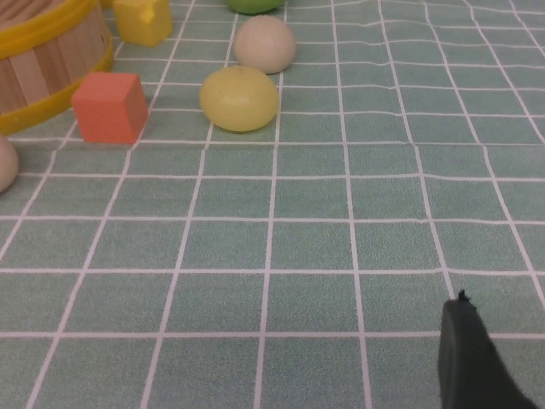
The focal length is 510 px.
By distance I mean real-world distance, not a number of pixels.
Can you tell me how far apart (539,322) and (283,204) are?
15.6cm

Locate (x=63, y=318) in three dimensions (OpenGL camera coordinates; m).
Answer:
(-0.103, -0.056, -0.263)

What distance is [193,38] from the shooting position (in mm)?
492

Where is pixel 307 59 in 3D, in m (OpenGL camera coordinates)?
(0.031, 0.128, -0.455)

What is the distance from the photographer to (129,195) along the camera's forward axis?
331mm

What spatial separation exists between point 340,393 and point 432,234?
113mm

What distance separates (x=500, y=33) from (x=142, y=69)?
33.2 cm

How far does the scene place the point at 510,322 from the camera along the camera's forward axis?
0.807 ft

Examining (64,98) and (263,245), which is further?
(64,98)

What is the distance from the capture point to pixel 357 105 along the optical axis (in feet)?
1.30

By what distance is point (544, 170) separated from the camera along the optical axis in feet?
1.08

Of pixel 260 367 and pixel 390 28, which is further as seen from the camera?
pixel 390 28

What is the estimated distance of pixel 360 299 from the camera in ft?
0.86

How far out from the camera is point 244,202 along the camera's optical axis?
321mm

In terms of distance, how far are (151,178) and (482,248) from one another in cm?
20.9

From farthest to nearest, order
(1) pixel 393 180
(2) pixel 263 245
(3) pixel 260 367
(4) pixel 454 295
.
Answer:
(1) pixel 393 180 > (2) pixel 263 245 > (4) pixel 454 295 > (3) pixel 260 367

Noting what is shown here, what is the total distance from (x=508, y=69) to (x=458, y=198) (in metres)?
0.18

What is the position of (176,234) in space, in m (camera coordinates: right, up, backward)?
(-0.055, -0.018, -0.303)

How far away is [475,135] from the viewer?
362mm

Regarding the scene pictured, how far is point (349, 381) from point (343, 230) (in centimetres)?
9.5

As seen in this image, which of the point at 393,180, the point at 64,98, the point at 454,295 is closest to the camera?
the point at 454,295

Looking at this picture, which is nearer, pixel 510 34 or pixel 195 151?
pixel 195 151

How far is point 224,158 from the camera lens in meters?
0.35
